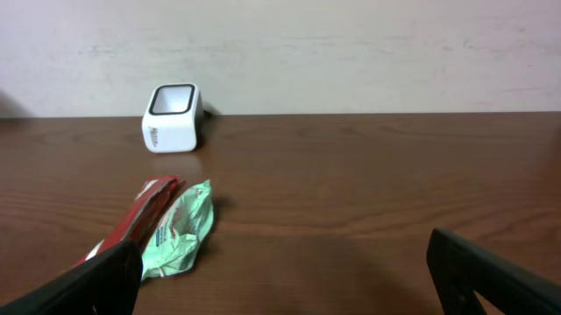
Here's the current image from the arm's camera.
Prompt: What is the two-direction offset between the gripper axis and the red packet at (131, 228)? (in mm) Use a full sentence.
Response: To center the red packet at (131, 228) on the tool axis, the gripper moves 153 millimetres left and 120 millimetres down.

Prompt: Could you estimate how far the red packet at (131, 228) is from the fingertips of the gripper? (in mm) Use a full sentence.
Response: Distance from the claw tips to the red packet at (131, 228) is estimated at 255 millimetres.

